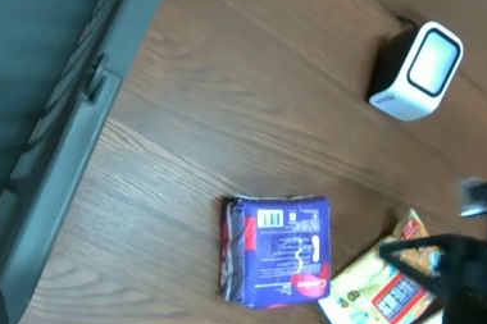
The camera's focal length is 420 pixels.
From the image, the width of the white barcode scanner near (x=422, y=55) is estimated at 11.1 centimeters.
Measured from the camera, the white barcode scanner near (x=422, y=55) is 57.4 centimeters away.
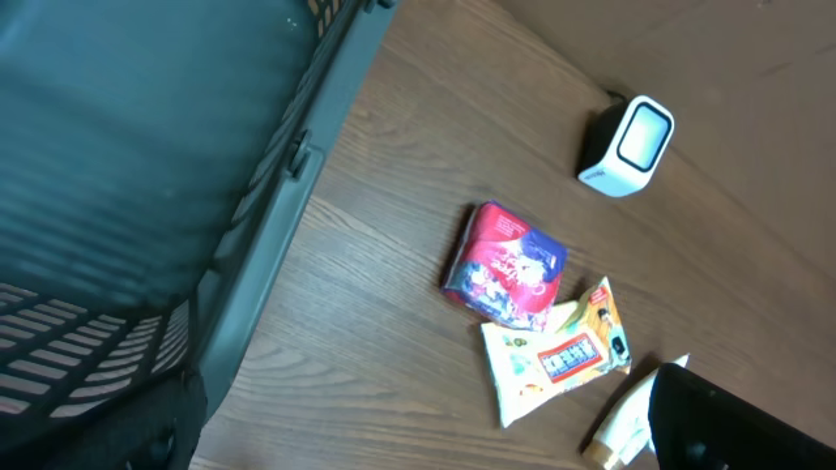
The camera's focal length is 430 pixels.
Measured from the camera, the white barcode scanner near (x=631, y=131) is 57.3 centimeters away.
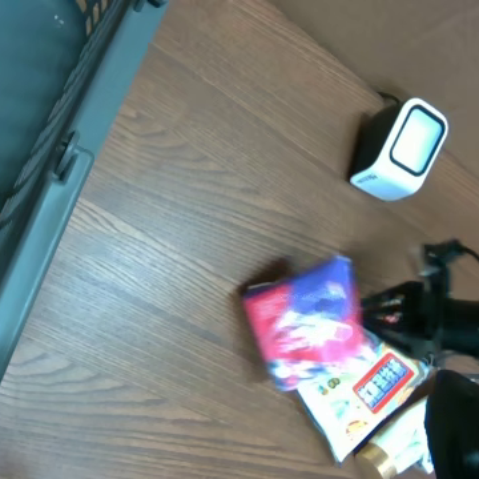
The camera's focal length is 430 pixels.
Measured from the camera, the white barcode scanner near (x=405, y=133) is 57.5 centimeters away.
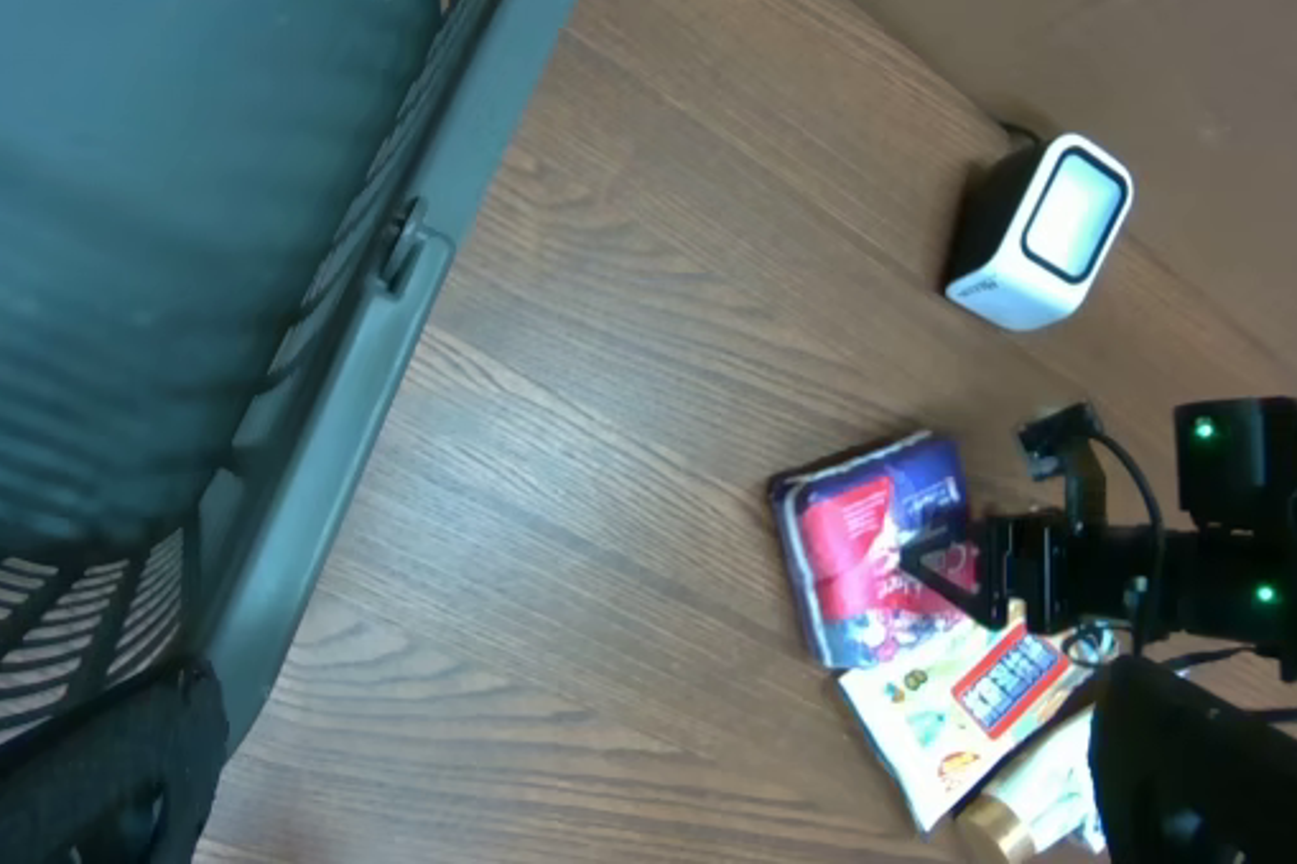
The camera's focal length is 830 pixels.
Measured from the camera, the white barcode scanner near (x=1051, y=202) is 57.5 centimeters away.
